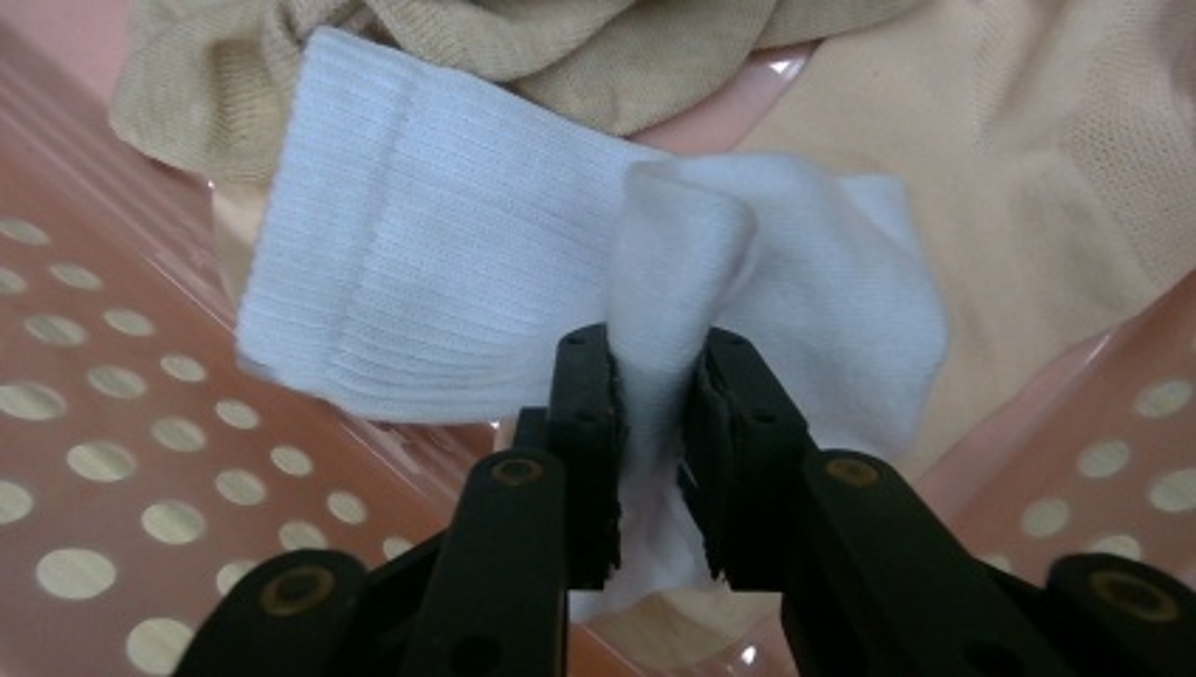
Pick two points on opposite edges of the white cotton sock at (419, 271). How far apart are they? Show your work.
Actual size ≈ 6.9 cm
Edge pixels: (366, 414), (491, 85)
Size in the image = √((491 − 366)² + (414 − 85)²) = 352 px
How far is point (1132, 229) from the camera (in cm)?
12.1
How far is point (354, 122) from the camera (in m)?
0.11
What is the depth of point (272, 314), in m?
0.12
